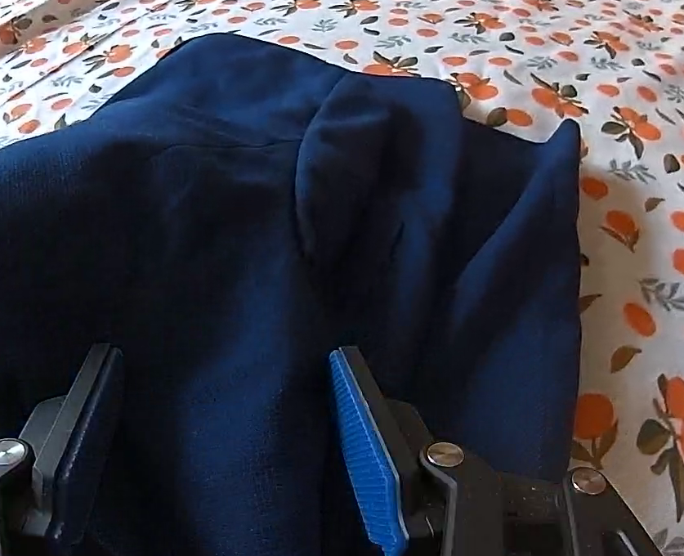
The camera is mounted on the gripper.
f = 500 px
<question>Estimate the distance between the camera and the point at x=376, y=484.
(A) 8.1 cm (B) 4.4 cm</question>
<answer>(A) 8.1 cm</answer>
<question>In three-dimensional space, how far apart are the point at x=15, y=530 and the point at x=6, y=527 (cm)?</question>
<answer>0.3 cm</answer>
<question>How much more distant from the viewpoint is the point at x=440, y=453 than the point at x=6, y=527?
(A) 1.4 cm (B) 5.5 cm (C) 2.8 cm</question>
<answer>(C) 2.8 cm</answer>
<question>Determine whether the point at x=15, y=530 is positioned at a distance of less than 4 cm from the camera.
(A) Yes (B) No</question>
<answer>(B) No</answer>
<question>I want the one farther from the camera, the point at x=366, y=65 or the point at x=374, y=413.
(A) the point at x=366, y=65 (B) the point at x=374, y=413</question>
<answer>(A) the point at x=366, y=65</answer>
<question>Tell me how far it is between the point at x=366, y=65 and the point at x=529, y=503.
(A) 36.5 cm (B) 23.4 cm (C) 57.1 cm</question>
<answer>(A) 36.5 cm</answer>
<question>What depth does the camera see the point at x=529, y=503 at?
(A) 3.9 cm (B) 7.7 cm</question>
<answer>(B) 7.7 cm</answer>
